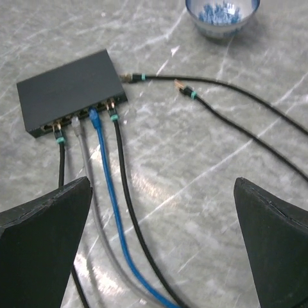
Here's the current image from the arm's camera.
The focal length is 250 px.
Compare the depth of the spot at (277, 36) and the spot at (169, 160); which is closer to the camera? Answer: spot at (169, 160)
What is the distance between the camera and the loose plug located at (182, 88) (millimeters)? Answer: 396
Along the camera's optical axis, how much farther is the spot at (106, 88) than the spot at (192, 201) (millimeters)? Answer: 64
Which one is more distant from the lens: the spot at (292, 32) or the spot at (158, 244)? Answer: spot at (292, 32)
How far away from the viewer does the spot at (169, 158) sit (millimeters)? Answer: 361
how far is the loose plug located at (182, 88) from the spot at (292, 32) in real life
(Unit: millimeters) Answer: 227
